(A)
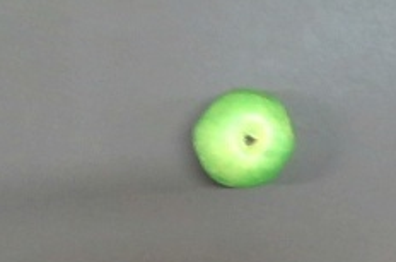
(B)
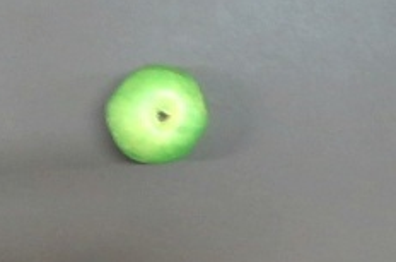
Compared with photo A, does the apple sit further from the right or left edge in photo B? right
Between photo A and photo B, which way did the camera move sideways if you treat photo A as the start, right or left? right
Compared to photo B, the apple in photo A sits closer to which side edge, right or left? right
